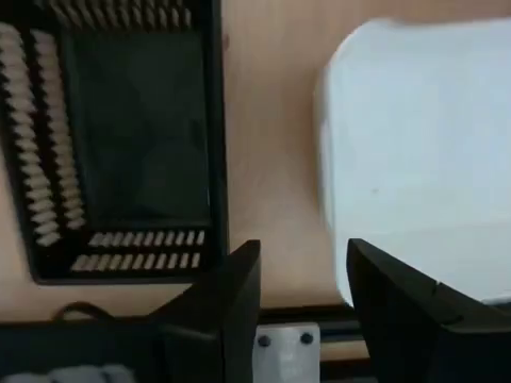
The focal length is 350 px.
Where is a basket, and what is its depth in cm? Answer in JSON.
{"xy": [103, 72], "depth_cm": 21.2}
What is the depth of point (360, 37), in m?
0.216
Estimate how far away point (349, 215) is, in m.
0.250
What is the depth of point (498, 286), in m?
0.276
